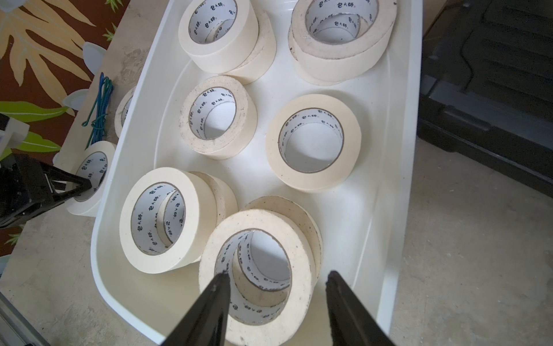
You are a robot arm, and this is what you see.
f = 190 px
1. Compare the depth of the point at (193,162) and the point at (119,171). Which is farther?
The point at (193,162).
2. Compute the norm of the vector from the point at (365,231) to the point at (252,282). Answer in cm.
13.8 centimeters.
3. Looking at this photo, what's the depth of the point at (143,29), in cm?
44.7 centimeters.
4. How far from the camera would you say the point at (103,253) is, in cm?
23.2 centimeters.
